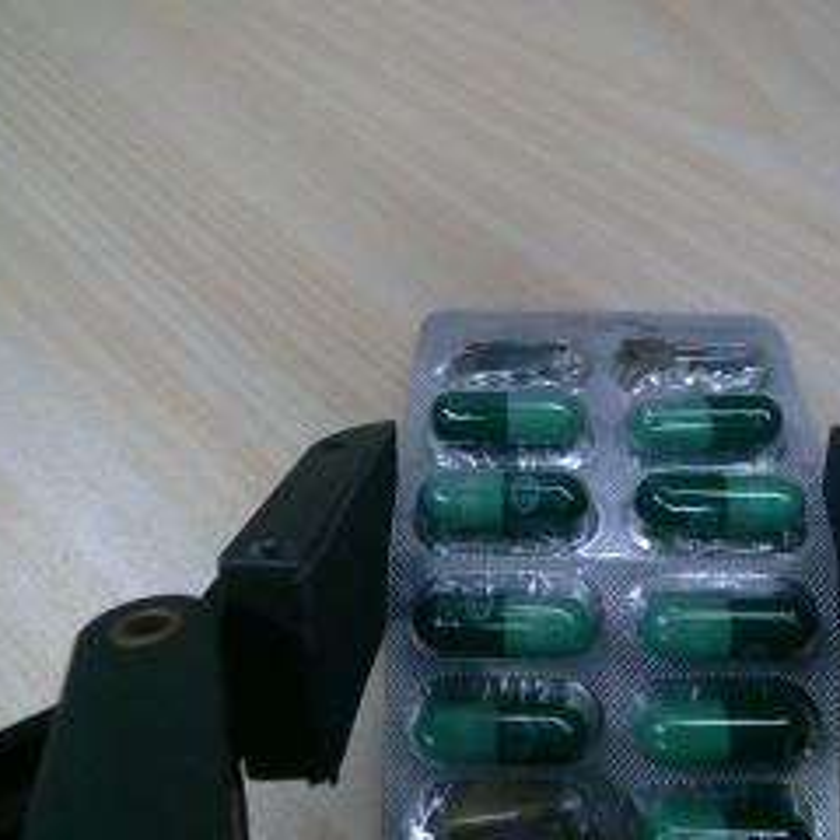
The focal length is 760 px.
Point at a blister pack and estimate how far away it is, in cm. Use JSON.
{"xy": [614, 638], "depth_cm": 7.8}
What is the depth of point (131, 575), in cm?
10.6
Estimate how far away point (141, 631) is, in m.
0.063
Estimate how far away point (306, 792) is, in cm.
8.0
